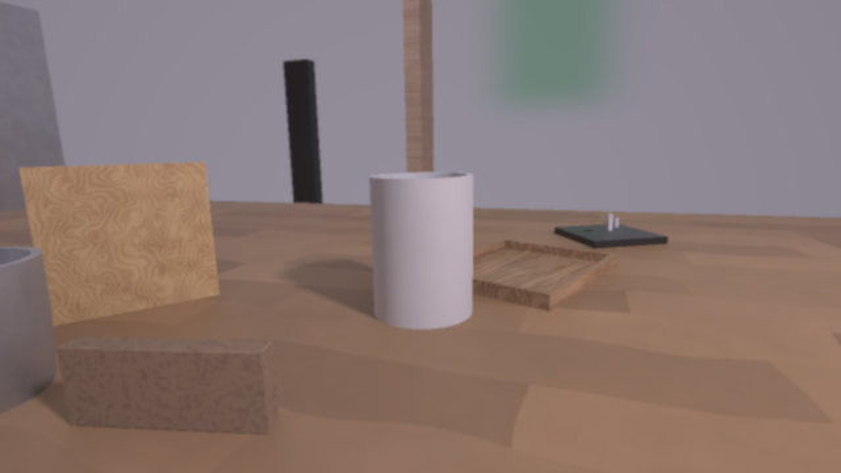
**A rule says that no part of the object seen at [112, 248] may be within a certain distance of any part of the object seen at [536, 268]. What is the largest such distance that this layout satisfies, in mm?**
Roughly 153 millimeters.

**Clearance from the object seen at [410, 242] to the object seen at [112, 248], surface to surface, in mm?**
Roughly 128 millimeters.

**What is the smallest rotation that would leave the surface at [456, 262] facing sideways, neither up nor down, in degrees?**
Roughly 0 deg.

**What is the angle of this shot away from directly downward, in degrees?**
Roughly 79 deg.

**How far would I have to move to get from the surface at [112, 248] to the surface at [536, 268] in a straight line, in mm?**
Roughly 320 millimeters.

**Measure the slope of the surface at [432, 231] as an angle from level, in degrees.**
Roughly 90 deg.

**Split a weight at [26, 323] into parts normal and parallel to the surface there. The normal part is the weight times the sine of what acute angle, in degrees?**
Roughly 2 deg.

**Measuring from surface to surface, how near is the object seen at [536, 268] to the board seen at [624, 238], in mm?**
Roughly 59 millimeters.

